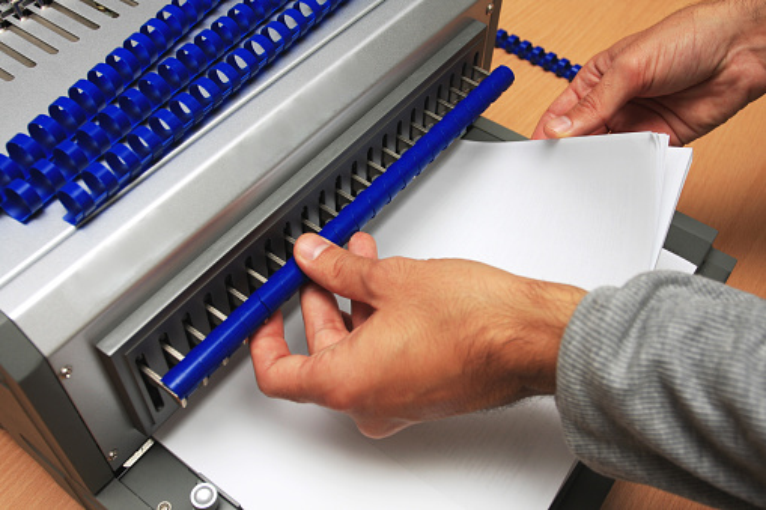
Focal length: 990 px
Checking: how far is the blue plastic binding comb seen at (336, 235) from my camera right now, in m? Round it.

0.52 meters

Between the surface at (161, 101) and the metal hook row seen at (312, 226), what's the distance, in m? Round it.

0.10 meters

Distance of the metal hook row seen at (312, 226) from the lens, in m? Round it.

0.53 meters

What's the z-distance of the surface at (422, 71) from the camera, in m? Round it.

0.57 meters

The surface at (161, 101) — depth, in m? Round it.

0.50 meters

